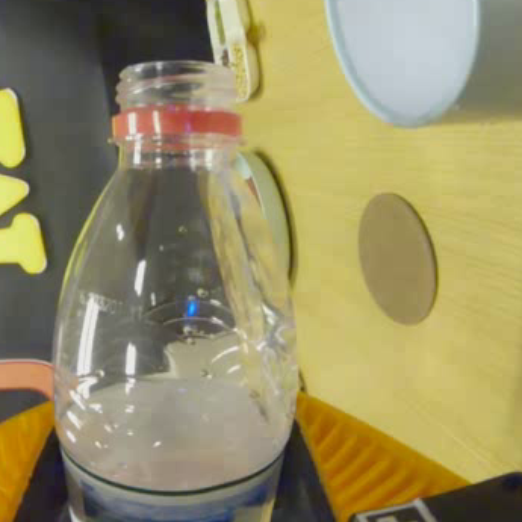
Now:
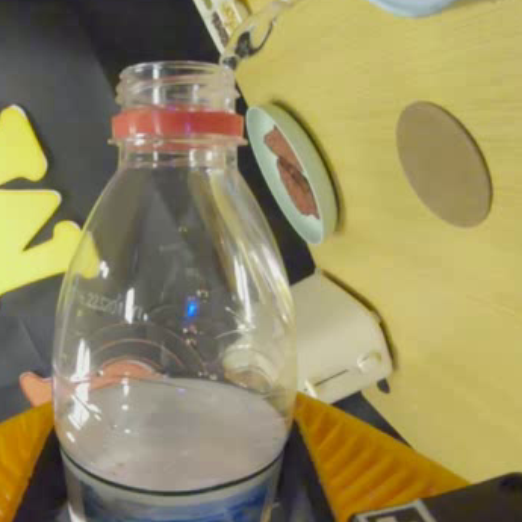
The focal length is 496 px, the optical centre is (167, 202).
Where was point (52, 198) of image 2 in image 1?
[20, 188]
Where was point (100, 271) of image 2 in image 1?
moved
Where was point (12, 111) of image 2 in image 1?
[6, 93]
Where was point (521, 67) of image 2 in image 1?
[500, 185]
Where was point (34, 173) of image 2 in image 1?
[9, 159]
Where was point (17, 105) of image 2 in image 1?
[11, 88]
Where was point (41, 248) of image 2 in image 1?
out of view
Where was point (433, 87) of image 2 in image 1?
[407, 182]
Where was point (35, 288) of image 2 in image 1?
out of view
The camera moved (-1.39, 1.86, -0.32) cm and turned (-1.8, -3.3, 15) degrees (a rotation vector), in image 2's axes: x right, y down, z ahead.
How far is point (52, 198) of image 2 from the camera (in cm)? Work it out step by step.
Same point in image 1: (20, 188)
Lens distortion: too large to triangulate
Depth by eye ≈ 84.3 cm
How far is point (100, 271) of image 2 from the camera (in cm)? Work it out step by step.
Same point in image 1: it moved, so can't triangulate
Depth by eye ≈ 10.4 cm
